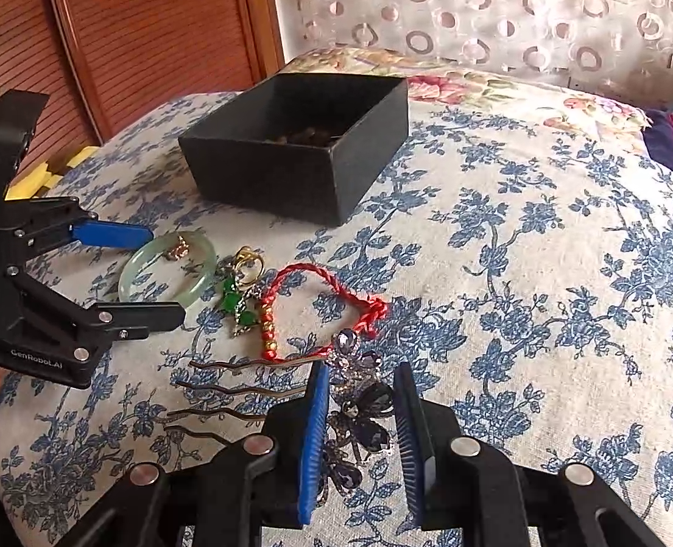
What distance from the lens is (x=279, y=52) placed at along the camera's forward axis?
7.095 ft

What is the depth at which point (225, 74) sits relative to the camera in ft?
3.91

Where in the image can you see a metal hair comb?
(360, 413)

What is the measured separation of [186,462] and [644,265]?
0.28 meters

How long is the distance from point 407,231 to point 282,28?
244.7cm

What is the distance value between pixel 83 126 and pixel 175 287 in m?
0.93

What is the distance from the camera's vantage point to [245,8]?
112.7 centimetres

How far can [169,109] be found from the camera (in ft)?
1.55

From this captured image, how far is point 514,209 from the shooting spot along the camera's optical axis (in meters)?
0.23

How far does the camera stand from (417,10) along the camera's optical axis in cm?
165.6

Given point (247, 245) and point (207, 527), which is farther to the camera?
point (247, 245)

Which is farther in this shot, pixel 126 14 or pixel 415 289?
pixel 126 14

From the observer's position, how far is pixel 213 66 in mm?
1127

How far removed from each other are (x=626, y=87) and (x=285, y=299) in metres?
2.16

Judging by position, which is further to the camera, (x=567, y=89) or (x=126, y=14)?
(x=567, y=89)

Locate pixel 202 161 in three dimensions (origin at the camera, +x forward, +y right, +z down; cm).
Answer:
(24.8, -9.6, -7.9)

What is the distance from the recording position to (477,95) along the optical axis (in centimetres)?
103.4

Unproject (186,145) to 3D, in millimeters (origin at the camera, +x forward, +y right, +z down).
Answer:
(243, -108, -92)
